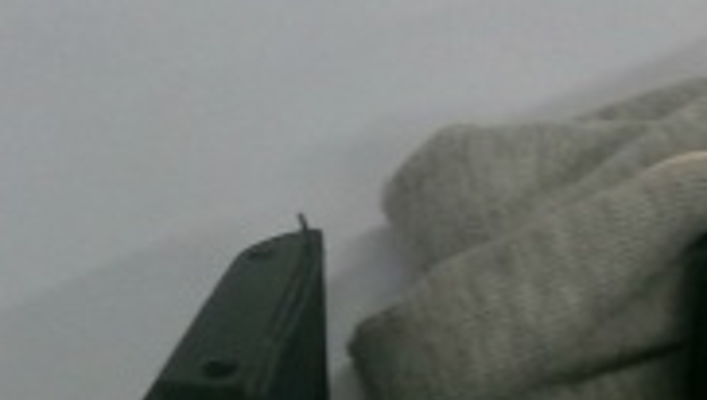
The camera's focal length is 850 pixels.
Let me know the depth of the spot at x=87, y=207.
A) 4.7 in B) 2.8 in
A) 4.7 in
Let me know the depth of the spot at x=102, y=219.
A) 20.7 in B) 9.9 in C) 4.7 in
C) 4.7 in
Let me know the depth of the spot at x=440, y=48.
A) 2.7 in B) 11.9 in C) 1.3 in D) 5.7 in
D) 5.7 in
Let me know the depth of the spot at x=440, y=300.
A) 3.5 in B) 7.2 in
A) 3.5 in
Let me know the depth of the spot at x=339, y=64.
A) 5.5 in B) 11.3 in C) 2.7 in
A) 5.5 in
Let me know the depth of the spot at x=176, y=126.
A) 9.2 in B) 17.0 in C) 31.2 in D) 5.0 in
D) 5.0 in
